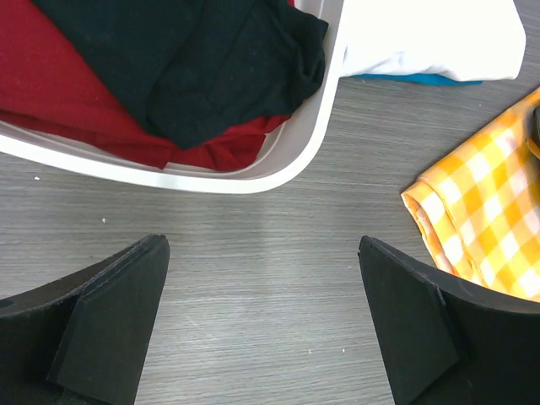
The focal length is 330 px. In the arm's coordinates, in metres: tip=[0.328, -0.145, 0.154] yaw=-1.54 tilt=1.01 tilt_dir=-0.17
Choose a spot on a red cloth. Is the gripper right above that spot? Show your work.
Red cloth: pixel (51, 93)
Where the gripper would land: (216, 242)
Error right in the image ≈ -0.117 m
Error up in the image ≈ 0.099 m
Image right, in the arm's axes = (cos(yaw), sin(yaw)) = (cos(-1.54), sin(-1.54)) = (0.031, -1.000)
Image up, in the arm's axes = (-sin(yaw), cos(yaw)) = (1.000, 0.031)
Move = error right · image right + error up · image up = -0.117 · (0.031, -1.000) + 0.099 · (1.000, 0.031) = (0.095, 0.120) m
New position = tip + move = (0.328, -0.145) + (0.095, 0.120) = (0.423, -0.025) m
Length of the move = √(0.095² + 0.120²) = 0.153 m
Lined up (within 0.02 m)? 0.153 ≥ 0.02, so no
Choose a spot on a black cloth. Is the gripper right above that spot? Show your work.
Black cloth: pixel (196, 67)
Where the gripper would land: (216, 242)
Error right in the image ≈ -0.024 m
Error up in the image ≈ 0.126 m
Image right, in the arm's axes = (cos(yaw), sin(yaw)) = (cos(-1.54), sin(-1.54)) = (0.031, -1.000)
Image up, in the arm's axes = (-sin(yaw), cos(yaw)) = (1.000, 0.031)
Move = error right · image right + error up · image up = -0.024 · (0.031, -1.000) + 0.126 · (1.000, 0.031) = (0.125, 0.028) m
New position = tip + move = (0.328, -0.145) + (0.125, 0.028) = (0.453, -0.117) m
Length of the move = √(0.125² + 0.028²) = 0.128 m
Lined up (within 0.02 m)? 0.128 ≥ 0.02, so no
